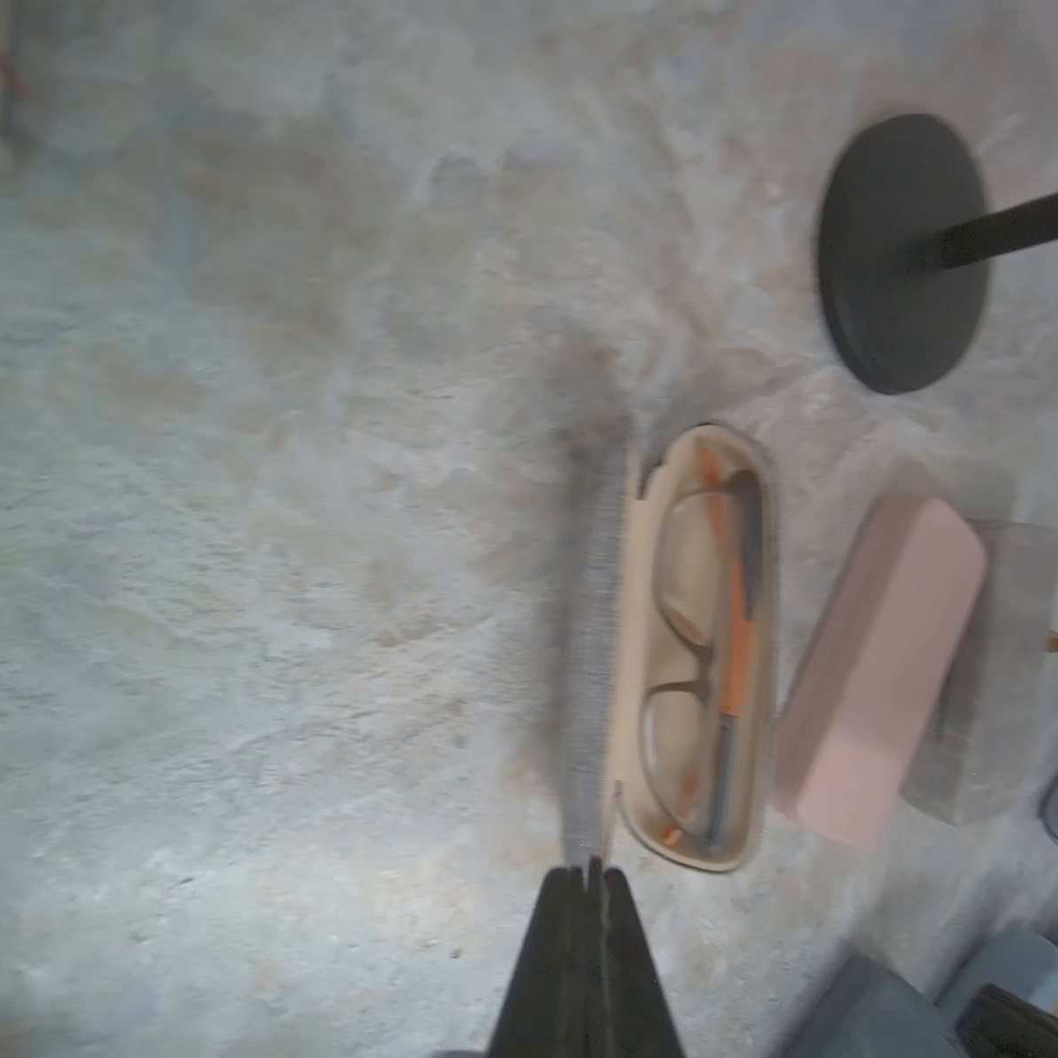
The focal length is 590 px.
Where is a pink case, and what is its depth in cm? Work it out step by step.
Location: (876, 663)
Edges: (813, 828), (939, 499)
Apparent size = sqrt((939 - 813)^2 + (828 - 499)^2) = 352 px
Real size: about 15.6 cm
Distance from the camera = focal length * real size / apparent size = 590 * 15.6 / 352 = 26.1 cm
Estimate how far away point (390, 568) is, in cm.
19.4
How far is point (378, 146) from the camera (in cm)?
17.5
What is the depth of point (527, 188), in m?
0.197
